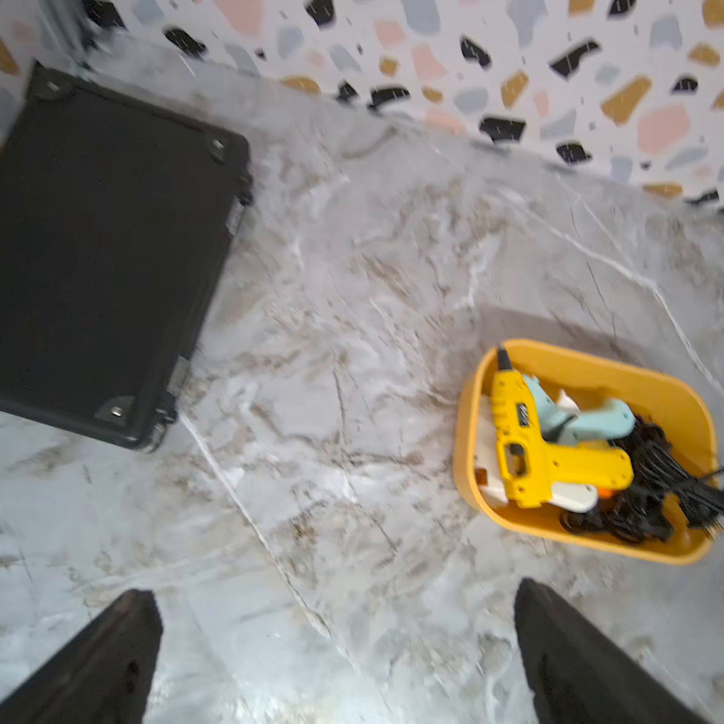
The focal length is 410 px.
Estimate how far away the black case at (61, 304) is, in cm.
35.0
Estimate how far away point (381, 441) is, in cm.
41.3
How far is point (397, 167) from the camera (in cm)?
48.0
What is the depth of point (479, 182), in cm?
49.2
